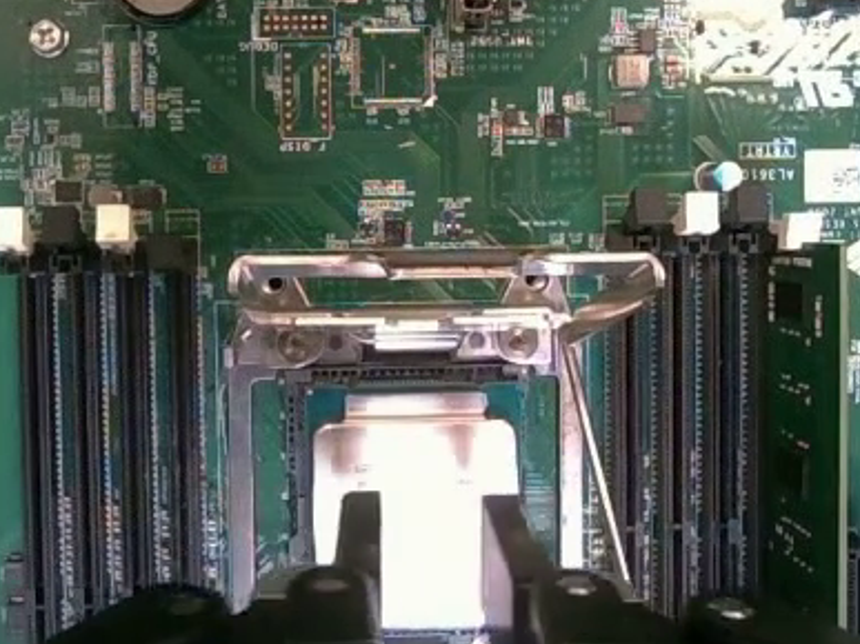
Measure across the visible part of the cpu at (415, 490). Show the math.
Physical span ≈ 4.9 cm
Edges: (415, 394), (415, 629)
Apparent span = 629 - 394 = 235 px
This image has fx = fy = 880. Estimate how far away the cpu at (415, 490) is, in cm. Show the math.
Depth = focal length × physical span / apparent span = 880 × 4.9 / 235 = 18.3 cm
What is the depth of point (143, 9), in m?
0.180
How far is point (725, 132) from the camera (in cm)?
19.0
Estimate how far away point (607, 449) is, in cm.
18.9
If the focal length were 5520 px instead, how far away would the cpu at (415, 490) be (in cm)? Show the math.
Depth = focal length × physical span / apparent span = 5520 × 4.9 / 235 = 115.1 cm
